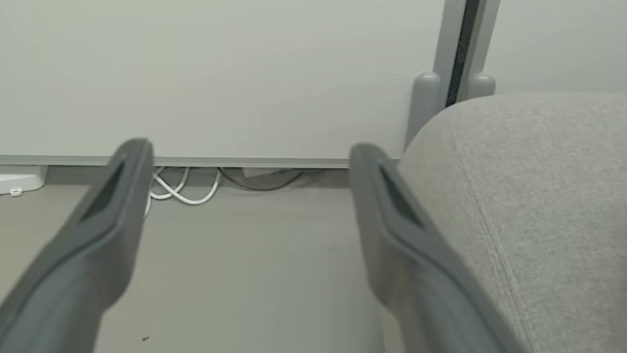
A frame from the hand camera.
Question: Between the seat at (548,227) and the point at (384,173), which is at greater depth?
(A) the seat at (548,227) (B) the point at (384,173)
Answer: (A) the seat at (548,227)

Question: Quick one: depth of the point at (393,124)?
(A) 0.825 m (B) 0.467 m
Answer: (A) 0.825 m

Question: Figure out the depth difference between the point at (574,132) and the closer point at (398,286)
(A) 0.084 m (B) 0.214 m (C) 0.341 m (D) 0.134 m
Answer: (C) 0.341 m

Question: What's farther from the viewpoint: the point at (92,236) or the point at (315,45)?
(A) the point at (315,45) (B) the point at (92,236)
Answer: (A) the point at (315,45)

Question: Depth to the point at (172,121), please.
(A) 0.387 m (B) 0.802 m
Answer: (B) 0.802 m

Question: Could you work out the distance between the seat at (548,227) and the point at (384,173)?
(A) 0.032 m (B) 0.066 m (C) 0.138 m (D) 0.287 m
Answer: (D) 0.287 m

